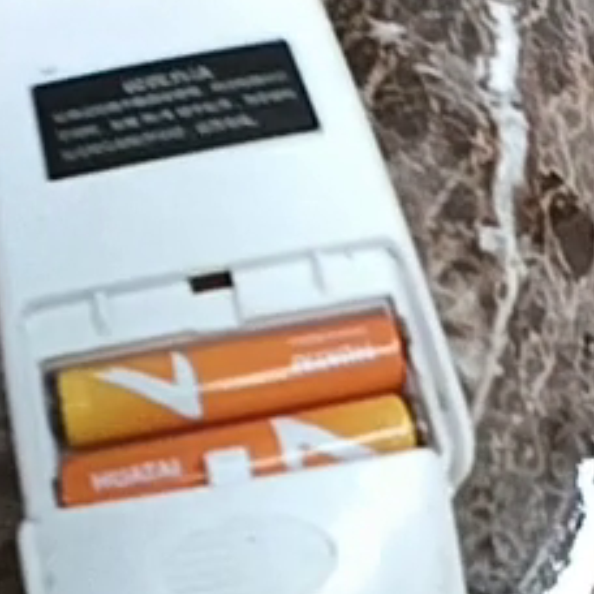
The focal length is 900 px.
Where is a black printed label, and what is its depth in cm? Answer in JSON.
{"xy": [157, 110], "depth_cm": 11.7}
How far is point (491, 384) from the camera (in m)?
0.121
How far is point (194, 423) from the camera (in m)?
0.105
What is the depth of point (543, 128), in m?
0.138
